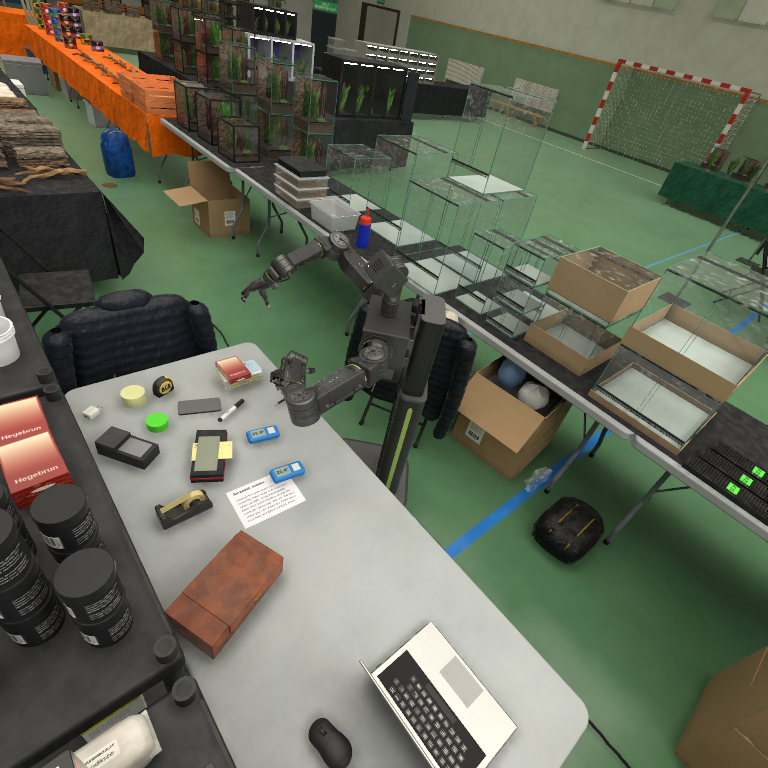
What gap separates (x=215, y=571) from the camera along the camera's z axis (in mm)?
1192

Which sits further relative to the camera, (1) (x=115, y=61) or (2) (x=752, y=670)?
(1) (x=115, y=61)

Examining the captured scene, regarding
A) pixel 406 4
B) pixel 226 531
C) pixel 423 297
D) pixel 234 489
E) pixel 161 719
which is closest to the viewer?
pixel 161 719

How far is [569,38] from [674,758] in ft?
54.163

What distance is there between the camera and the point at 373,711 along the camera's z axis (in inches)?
42.89

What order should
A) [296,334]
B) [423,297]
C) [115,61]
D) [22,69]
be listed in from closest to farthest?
1. [423,297]
2. [296,334]
3. [115,61]
4. [22,69]

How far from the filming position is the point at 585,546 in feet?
7.559

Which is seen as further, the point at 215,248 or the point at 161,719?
the point at 215,248

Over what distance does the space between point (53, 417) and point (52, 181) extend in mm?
2886

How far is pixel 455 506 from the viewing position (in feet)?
8.255

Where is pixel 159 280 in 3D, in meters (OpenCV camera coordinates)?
(-1.829, -0.843, 3.715)

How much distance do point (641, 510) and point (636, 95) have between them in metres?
13.778

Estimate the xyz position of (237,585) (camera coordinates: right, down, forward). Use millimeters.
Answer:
(-377, 519, 1175)

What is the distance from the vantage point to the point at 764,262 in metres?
5.088

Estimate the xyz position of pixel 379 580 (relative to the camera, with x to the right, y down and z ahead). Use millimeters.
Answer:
(-13, 578, 1340)

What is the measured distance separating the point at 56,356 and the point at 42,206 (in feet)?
5.792

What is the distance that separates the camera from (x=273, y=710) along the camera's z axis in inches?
41.56

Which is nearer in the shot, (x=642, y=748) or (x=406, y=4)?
(x=642, y=748)

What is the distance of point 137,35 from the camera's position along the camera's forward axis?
1104.6 centimetres

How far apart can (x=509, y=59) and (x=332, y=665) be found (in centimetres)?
1779.1

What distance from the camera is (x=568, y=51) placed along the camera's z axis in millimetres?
13154

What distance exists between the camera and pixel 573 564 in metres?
2.369

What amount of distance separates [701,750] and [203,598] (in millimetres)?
1906
